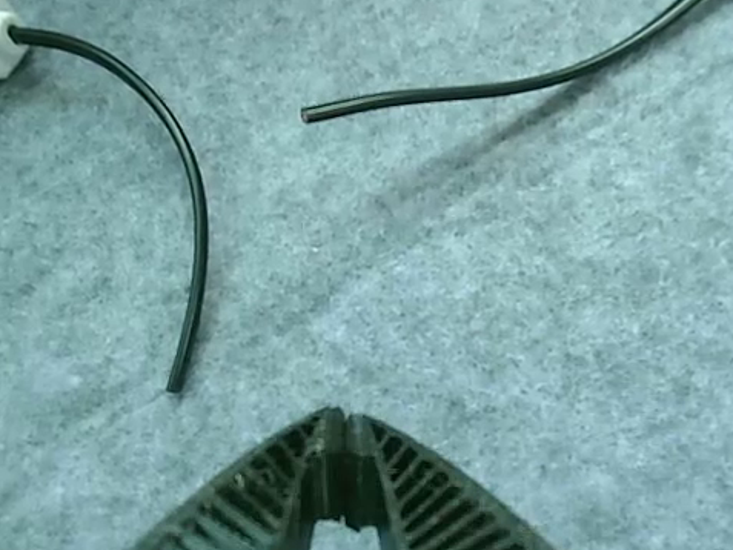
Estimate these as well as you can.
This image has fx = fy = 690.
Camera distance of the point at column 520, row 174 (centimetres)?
~18.0 cm
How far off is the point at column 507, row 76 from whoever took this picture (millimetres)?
~197 mm
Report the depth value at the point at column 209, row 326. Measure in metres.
~0.188 m
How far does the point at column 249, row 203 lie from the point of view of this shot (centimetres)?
~20.1 cm
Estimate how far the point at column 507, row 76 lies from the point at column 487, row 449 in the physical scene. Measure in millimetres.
~105 mm
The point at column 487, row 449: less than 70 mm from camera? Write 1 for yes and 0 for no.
0
